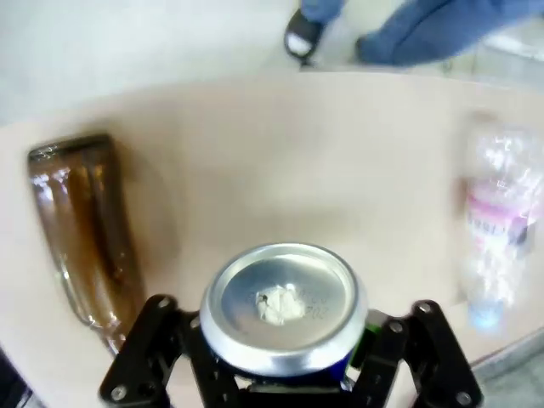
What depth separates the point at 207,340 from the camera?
0.299 feet

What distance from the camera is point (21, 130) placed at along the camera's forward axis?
0.15 m

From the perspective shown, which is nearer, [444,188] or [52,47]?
[444,188]

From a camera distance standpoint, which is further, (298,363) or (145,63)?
(145,63)

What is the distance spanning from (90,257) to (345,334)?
0.424 feet

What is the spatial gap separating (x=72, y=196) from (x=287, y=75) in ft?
0.42

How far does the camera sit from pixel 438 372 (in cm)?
7.4

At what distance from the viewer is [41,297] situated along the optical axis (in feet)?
0.68

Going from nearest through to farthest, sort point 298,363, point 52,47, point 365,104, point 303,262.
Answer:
point 298,363, point 303,262, point 365,104, point 52,47

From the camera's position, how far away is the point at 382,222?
0.20 m

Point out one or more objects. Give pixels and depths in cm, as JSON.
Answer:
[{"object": "dark can", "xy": [286, 302], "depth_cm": 9.9}]

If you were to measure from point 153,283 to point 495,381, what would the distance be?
0.39 metres

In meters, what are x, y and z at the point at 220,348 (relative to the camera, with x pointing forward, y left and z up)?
(0.087, 0.016, -0.043)

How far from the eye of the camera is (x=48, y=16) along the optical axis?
0.68 meters

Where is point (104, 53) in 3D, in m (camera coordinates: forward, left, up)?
(0.772, 0.520, 0.481)

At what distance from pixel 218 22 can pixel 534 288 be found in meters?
0.91

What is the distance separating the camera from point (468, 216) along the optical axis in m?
0.19

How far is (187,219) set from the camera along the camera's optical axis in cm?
18.8
